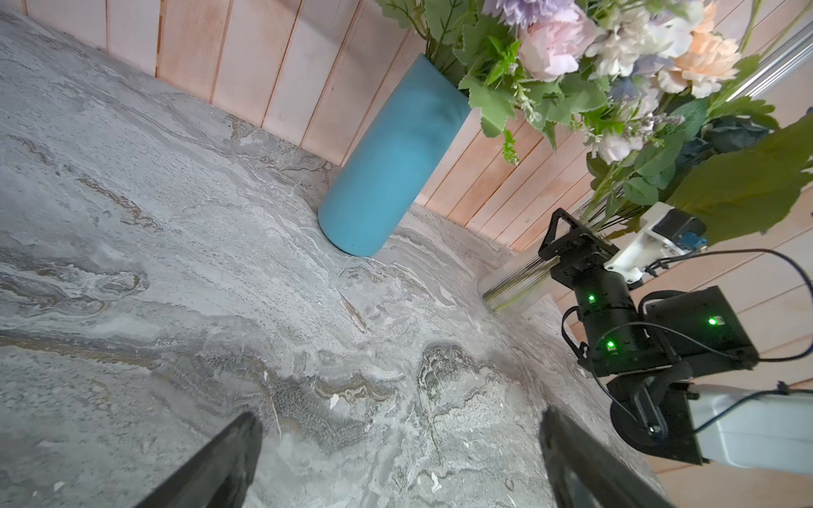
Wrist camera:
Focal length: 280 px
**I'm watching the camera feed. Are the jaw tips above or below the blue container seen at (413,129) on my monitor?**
below

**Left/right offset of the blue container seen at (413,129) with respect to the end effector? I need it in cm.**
right by 1.9 cm

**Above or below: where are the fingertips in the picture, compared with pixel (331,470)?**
above

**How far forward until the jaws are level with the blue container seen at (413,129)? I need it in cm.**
roughly 24.6 cm

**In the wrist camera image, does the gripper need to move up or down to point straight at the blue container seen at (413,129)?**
up

